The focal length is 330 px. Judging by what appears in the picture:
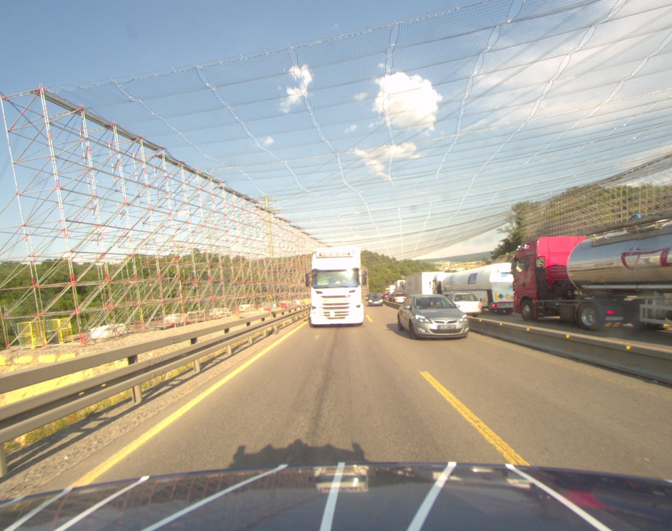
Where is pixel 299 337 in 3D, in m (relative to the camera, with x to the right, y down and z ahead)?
(-1.44, 2.88, 12.73)

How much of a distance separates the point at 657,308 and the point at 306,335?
11.5 metres

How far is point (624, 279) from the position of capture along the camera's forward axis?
1000cm

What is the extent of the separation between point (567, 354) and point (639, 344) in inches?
153

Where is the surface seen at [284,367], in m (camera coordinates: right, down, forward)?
(-1.22, 2.41, 7.51)

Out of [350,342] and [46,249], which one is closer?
[350,342]

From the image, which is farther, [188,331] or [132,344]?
[188,331]

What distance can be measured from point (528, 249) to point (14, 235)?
101ft

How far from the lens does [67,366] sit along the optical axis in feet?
62.0

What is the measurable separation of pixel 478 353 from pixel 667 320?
23.7 feet

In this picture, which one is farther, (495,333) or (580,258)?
(580,258)

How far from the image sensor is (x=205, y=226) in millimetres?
36653

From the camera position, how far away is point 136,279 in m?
26.5

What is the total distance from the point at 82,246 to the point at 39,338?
7.77 metres

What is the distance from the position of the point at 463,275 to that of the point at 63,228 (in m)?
29.8

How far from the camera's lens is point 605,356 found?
577cm

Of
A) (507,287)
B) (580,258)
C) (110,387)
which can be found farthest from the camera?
(507,287)

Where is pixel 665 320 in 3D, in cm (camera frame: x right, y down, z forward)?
(942, 158, 905)

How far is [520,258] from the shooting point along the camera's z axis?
15.9 m

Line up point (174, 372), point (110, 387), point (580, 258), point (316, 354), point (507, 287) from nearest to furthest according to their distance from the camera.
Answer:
point (110, 387) → point (174, 372) → point (316, 354) → point (580, 258) → point (507, 287)

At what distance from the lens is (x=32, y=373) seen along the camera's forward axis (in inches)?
748

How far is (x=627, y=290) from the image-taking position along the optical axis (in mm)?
9704

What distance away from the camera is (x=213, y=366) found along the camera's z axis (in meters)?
8.01
